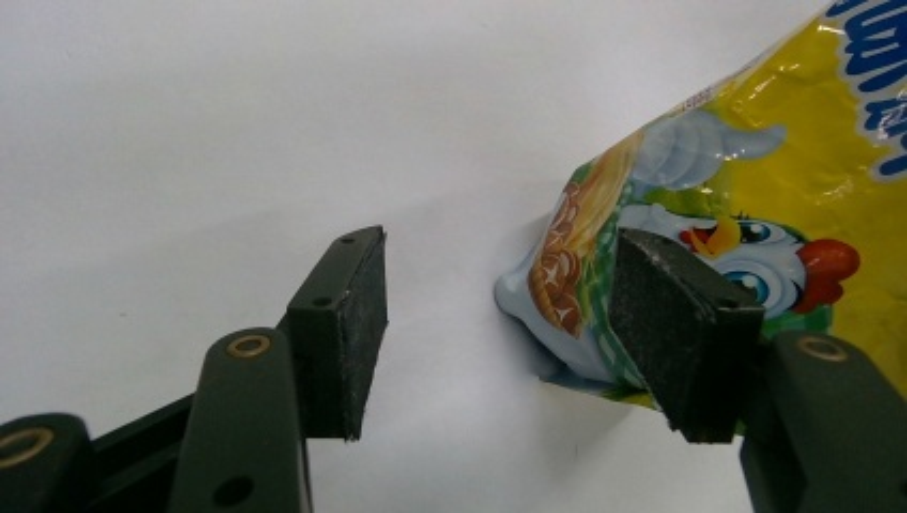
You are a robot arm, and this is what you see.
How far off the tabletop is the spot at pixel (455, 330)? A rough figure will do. Its height is 0 cm.
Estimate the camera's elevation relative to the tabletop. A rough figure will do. The camera is at 15 cm.
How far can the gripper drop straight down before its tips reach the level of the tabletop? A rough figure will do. The tips are 5 cm up.
